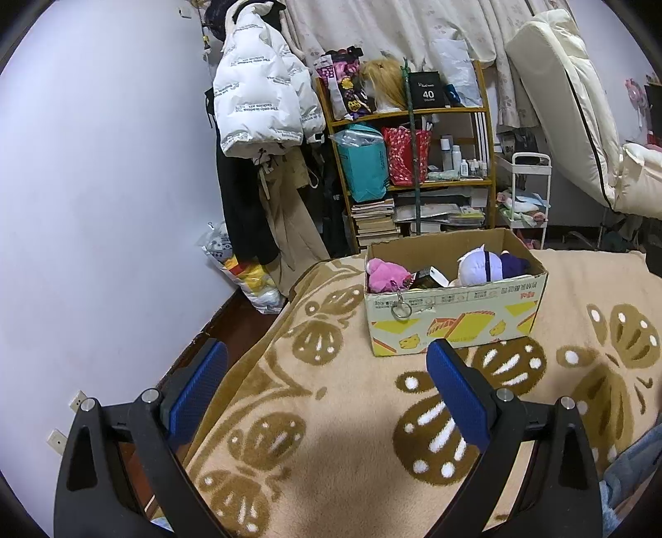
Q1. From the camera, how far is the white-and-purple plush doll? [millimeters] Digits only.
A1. 288

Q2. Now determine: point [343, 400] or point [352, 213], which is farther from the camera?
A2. point [352, 213]

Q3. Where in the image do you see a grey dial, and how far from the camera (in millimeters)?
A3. Not in view.

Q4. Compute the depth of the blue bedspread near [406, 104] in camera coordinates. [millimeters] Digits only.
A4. Can't see any blue bedspread.

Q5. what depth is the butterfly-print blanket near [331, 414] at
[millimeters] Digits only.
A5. 285

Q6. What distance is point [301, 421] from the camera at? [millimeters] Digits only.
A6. 288

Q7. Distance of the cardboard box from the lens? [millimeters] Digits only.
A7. 275

